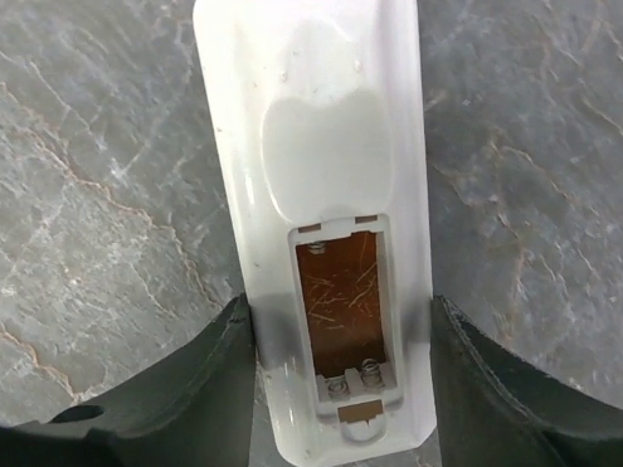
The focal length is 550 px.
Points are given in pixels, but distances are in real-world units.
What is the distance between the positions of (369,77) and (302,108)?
0.63 inches

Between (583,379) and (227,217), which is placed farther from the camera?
(583,379)

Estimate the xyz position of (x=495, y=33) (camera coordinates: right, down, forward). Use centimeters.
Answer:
(5.1, -5.5, 14.7)

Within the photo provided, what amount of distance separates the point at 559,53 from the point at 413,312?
86 millimetres

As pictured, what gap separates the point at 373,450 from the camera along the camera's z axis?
14.5cm

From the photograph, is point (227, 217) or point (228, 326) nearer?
point (228, 326)

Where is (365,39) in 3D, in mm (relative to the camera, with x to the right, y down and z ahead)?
(12, -41, 115)

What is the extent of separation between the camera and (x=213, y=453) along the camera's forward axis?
0.088 m

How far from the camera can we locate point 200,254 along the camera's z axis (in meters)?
0.152

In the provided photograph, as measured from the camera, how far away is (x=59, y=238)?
5.72 inches

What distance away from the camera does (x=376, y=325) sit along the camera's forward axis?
139 millimetres

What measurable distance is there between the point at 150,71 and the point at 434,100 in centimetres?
7.5

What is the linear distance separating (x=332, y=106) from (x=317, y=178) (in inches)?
0.64

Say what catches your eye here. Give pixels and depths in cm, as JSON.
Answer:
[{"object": "white remote control", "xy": [324, 106], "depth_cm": 11.9}]

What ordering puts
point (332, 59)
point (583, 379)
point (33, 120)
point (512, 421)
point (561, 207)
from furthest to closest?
point (583, 379) → point (561, 207) → point (33, 120) → point (332, 59) → point (512, 421)

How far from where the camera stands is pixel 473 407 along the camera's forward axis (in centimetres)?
8.7

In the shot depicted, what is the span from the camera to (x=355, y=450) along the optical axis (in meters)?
0.145

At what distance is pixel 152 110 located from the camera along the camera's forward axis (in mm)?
140
